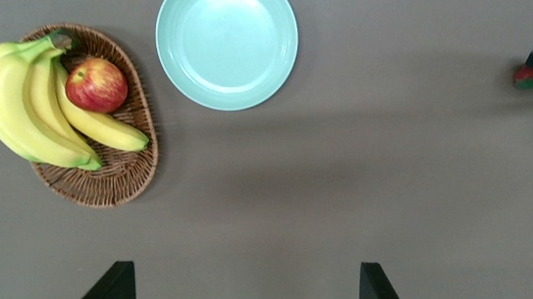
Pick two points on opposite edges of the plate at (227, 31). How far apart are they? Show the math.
Physical span ≈ 19.6 cm
Opposite edges: (156, 37), (296, 37)
Apparent span = 296 - 156 = 140 px
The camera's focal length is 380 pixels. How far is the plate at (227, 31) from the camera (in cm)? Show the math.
Depth = focal length · physical span / apparent span = 380 · 19.6 / 140 = 53.2 cm
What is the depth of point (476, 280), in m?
0.628
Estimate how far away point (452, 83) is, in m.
0.551
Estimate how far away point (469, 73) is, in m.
0.546
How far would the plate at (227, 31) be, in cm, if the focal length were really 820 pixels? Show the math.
Depth = focal length · physical span / apparent span = 820 · 19.6 / 140 = 114.8 cm
